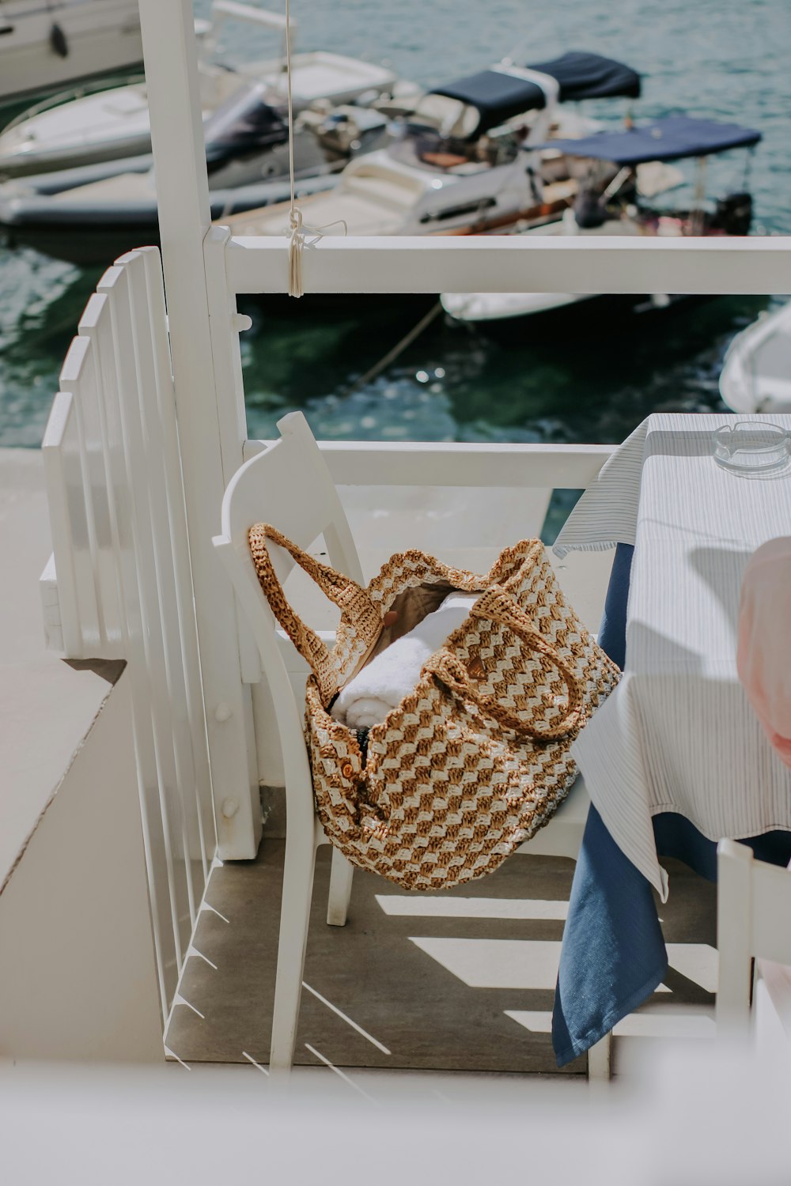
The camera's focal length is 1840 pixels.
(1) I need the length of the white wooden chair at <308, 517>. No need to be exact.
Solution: 3 ft
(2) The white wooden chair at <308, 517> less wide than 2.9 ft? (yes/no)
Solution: Yes
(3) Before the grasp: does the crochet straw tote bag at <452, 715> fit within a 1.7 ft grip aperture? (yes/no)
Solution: Yes
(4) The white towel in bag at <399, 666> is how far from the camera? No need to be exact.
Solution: 7 ft
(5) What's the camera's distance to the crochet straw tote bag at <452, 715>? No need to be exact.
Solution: 7 ft
